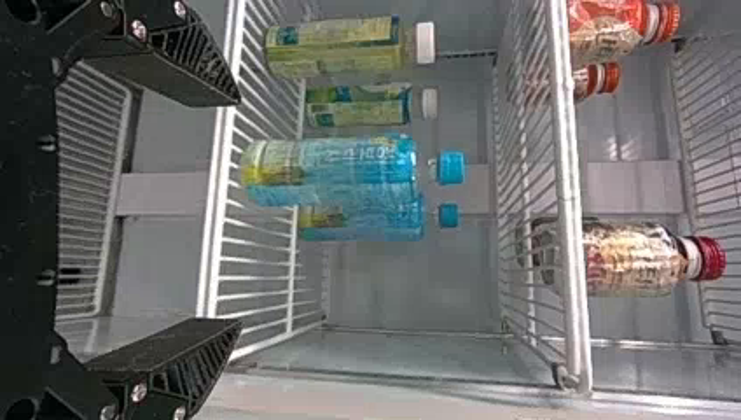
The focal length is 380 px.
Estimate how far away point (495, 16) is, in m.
0.557
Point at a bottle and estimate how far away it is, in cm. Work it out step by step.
Position in the image: (369, 46)
Opposite edges: (266, 52), (433, 40)
Size in pixels = √((433 - 266)² + (52 - 40)²) = 167 px
True size ≈ 17.4 cm
Distance = focal length · true size / size in pixels = 380 · 17.4 / 167 = 39.6 cm
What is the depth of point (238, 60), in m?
0.349
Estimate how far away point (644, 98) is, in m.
0.626
